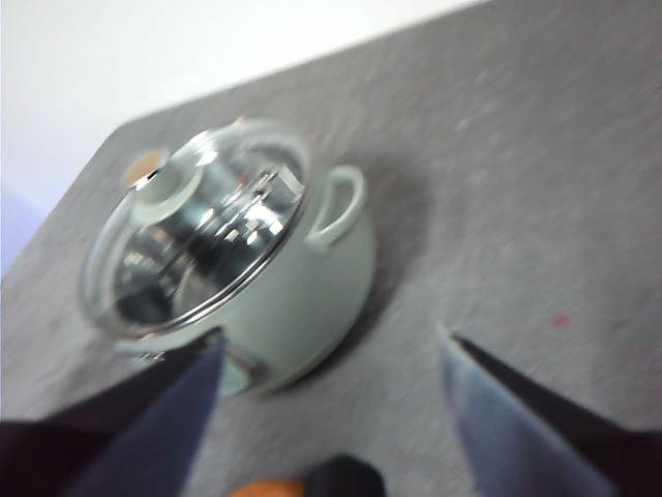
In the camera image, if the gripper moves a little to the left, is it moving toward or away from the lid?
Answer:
toward
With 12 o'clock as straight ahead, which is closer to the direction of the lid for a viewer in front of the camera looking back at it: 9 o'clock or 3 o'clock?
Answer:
3 o'clock
